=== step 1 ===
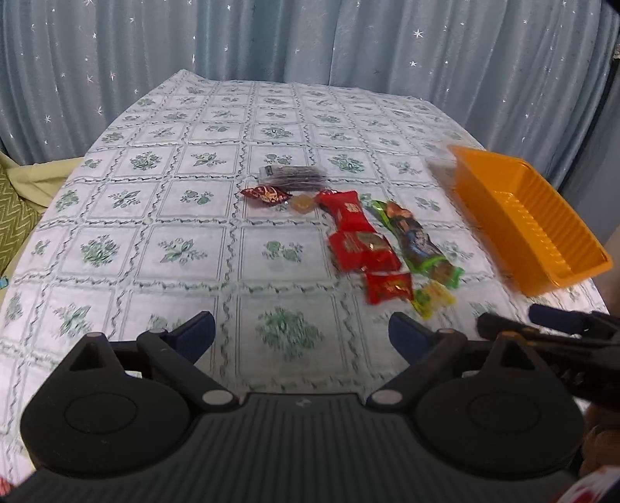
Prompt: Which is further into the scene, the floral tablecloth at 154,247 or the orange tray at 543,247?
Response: The orange tray.

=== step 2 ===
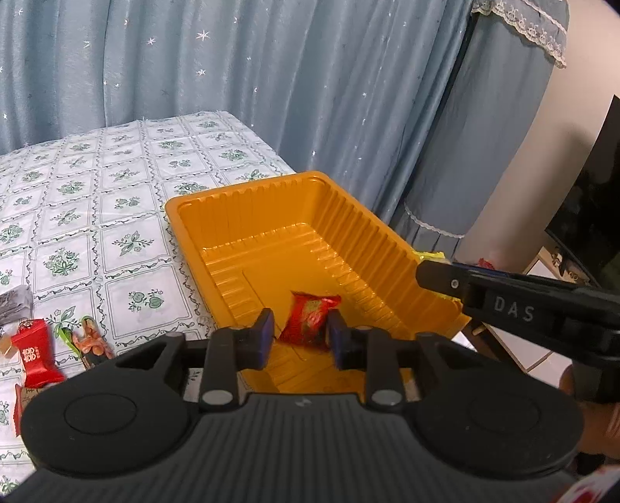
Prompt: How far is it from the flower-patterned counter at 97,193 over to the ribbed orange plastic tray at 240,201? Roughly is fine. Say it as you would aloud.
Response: Ten inches.

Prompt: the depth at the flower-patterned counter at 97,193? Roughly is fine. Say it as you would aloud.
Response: Fourteen inches.

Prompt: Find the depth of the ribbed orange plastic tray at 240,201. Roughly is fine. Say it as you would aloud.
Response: Thirteen inches.

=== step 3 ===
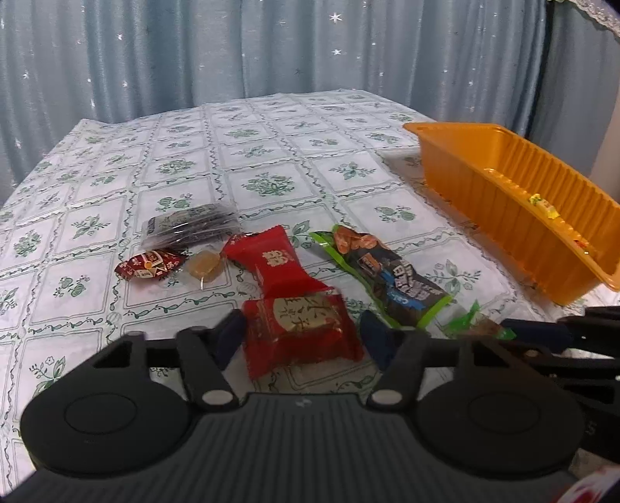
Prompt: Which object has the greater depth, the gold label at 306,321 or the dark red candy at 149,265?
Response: The dark red candy.

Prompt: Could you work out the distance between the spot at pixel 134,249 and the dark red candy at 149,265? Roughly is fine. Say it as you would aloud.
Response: Two inches.

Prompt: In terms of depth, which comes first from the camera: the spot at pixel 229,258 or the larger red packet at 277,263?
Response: The larger red packet at 277,263.

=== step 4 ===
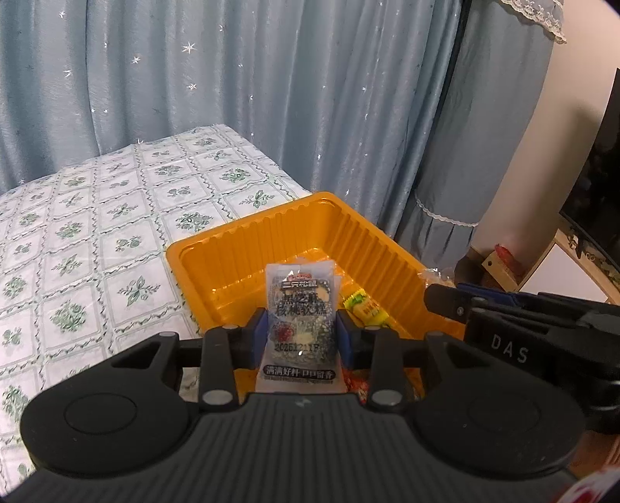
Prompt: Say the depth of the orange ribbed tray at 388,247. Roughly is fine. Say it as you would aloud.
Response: Twelve inches.

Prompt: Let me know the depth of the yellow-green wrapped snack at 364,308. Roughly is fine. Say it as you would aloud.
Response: Twelve inches.

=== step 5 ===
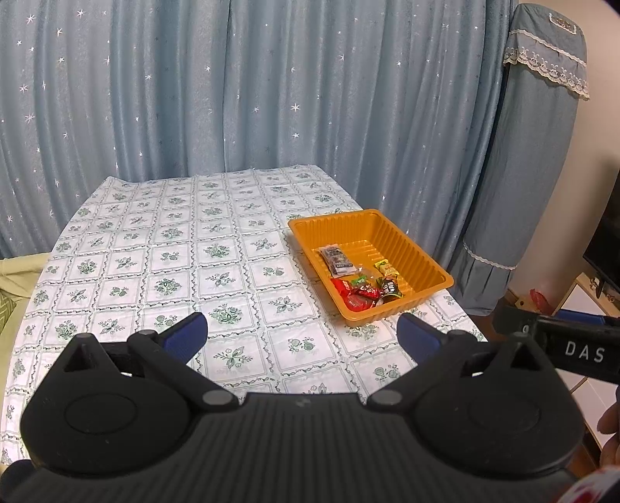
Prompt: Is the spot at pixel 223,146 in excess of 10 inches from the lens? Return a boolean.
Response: True

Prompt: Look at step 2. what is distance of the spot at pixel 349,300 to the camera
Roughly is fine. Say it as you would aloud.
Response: Thirteen inches.

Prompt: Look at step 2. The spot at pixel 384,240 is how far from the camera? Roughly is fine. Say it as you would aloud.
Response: Twelve inches.

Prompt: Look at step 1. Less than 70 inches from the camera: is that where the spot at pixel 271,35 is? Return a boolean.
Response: True

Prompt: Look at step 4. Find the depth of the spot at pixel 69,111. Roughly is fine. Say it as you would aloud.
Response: Seventeen inches.

